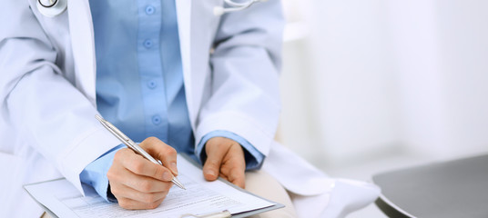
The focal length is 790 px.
The z-distance from the camera to the silver pen at pixel (133, 145) is 35.1 in.
In the real world, the longest dimension of the silver pen at pixel (133, 145) is about 5.1 in.
